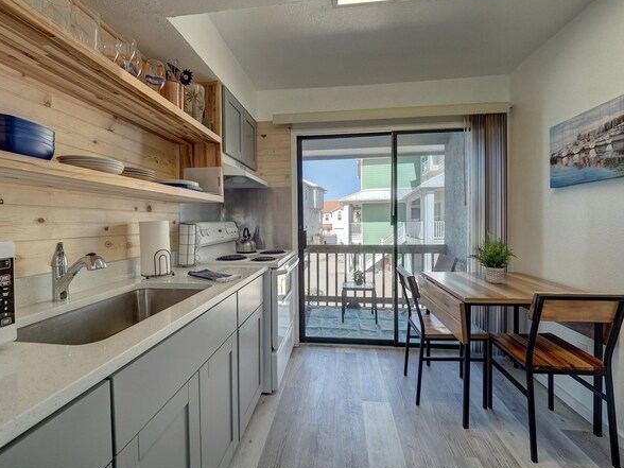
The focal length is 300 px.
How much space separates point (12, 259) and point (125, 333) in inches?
14.2

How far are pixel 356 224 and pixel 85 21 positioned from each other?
9.11 ft

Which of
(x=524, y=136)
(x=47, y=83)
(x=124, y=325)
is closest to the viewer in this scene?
(x=47, y=83)

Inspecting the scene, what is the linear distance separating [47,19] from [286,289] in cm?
211

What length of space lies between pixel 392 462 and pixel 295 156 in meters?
2.56

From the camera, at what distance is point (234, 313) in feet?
5.09

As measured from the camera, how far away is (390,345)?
313 cm

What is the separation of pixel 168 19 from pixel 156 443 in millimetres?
1809

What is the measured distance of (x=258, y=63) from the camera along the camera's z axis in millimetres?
2505

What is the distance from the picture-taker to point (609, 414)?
1.65 m

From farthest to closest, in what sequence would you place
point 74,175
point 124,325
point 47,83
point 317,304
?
point 317,304, point 124,325, point 47,83, point 74,175

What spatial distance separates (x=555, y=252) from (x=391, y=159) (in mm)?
1556

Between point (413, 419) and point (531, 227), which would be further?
point (531, 227)

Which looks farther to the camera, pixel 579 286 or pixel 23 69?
pixel 579 286

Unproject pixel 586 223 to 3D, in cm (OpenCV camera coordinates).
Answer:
(178, -7, 199)

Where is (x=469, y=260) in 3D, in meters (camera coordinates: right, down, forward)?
(1.54, 0.25, 2.96)

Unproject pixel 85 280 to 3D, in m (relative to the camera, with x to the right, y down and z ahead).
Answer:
(-1.07, 0.22, 1.35)

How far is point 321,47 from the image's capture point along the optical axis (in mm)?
2285

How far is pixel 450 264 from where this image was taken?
3123 millimetres

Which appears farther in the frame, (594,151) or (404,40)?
(404,40)

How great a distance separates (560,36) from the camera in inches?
85.4

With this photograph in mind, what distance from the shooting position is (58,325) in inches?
43.0

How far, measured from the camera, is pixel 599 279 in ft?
6.23
